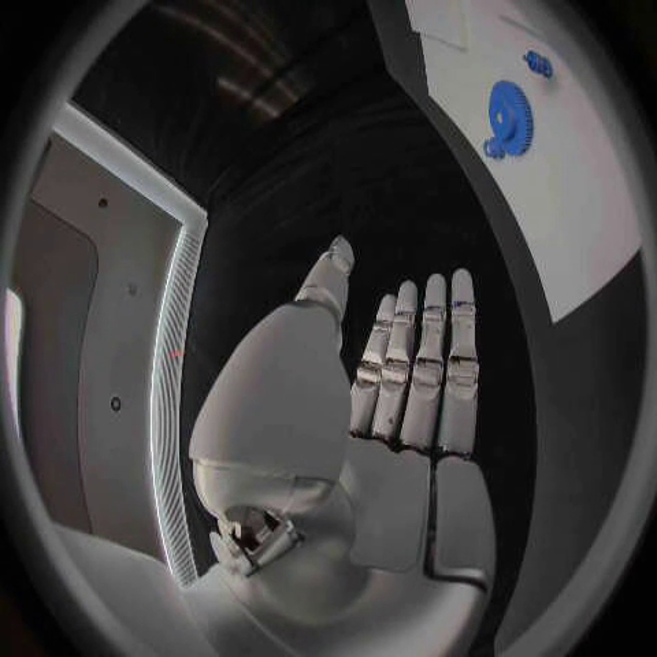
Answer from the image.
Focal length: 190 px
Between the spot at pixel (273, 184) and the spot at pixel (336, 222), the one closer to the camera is the spot at pixel (336, 222).
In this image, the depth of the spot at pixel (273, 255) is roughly 91.4 centimetres.
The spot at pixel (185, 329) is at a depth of 123.3 centimetres.
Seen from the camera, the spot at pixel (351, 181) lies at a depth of 79.7 centimetres.
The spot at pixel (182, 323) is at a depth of 121.8 centimetres.
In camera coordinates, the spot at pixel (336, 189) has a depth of 82.6 centimetres.
